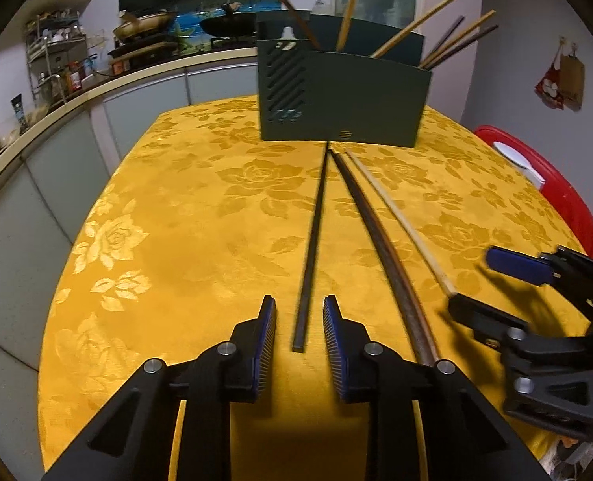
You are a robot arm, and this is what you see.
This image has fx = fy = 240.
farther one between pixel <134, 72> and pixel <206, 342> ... pixel <134, 72>
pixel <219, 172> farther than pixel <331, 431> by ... 0.143 m
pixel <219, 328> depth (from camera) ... 0.122 m
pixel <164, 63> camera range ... 0.617 m
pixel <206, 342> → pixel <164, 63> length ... 0.977 m
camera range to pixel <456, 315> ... 0.110 m
